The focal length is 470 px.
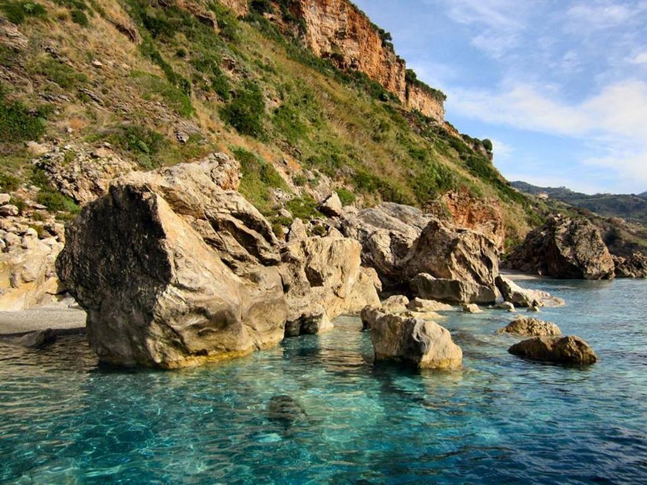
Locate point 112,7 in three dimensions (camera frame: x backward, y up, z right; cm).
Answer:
(-4322, 2183, -1955)

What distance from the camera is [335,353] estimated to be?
13.9 metres

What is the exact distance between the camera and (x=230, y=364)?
12156 millimetres

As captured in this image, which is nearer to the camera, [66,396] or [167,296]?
[66,396]

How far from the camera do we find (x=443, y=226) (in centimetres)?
2936

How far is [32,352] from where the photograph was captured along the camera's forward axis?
1273 cm

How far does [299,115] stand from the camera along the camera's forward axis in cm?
5375

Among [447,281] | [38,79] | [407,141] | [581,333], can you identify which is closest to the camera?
[581,333]

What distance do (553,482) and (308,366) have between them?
6903 millimetres

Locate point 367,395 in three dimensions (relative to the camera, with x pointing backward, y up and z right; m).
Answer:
(-10.03, -3.29, 0.95)

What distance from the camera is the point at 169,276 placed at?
11.3m

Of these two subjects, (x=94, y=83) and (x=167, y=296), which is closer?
(x=167, y=296)

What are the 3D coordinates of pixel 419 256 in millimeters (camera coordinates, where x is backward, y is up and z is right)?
(-28453, -868, 5845)

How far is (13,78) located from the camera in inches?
1234

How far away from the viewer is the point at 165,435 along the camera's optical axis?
7.80 metres

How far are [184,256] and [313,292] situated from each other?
875 cm

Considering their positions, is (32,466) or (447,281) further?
(447,281)

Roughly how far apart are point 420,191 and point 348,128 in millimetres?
13017

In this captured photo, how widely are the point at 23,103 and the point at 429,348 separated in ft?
102

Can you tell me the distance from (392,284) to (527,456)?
2278 centimetres

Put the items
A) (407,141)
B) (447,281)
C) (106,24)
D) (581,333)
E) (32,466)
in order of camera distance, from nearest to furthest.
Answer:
1. (32,466)
2. (581,333)
3. (447,281)
4. (106,24)
5. (407,141)

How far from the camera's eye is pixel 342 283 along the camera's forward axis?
22016mm

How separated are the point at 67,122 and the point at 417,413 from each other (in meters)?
31.2
